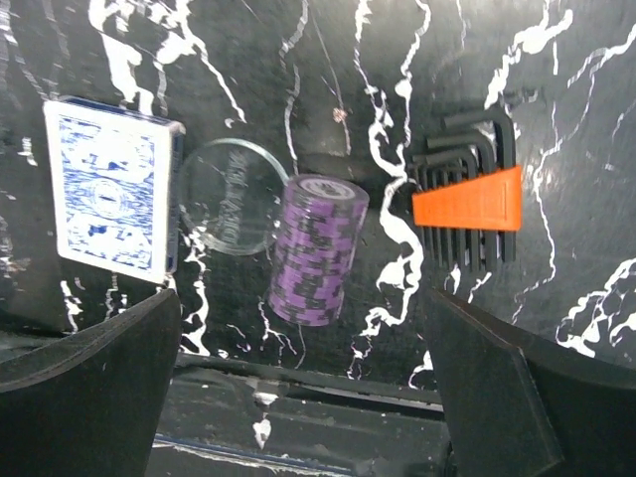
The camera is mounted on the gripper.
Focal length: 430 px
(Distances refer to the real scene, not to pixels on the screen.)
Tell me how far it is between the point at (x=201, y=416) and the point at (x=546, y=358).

29.0 cm.

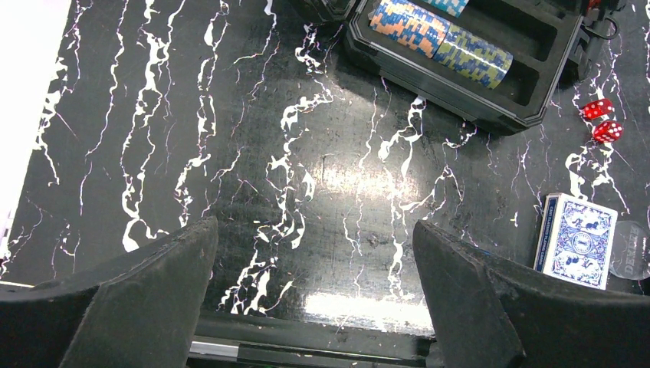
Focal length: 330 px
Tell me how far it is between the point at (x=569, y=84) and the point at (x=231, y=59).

38.6 cm.

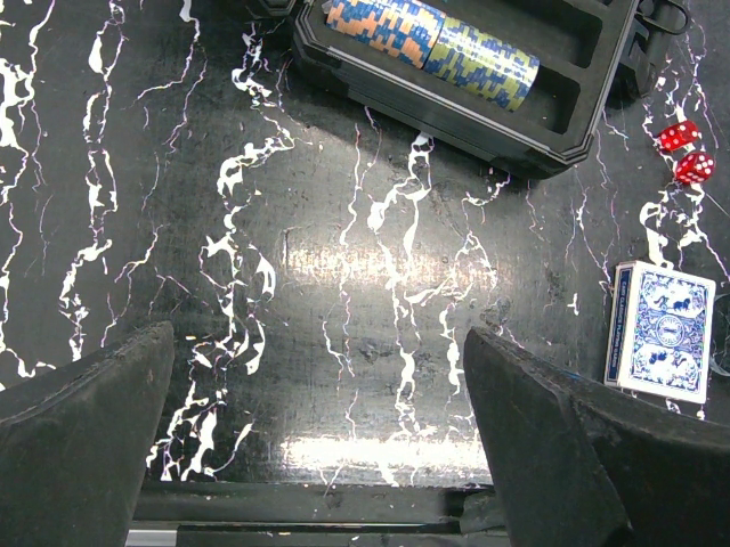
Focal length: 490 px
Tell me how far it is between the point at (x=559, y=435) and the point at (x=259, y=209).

27.8 cm.

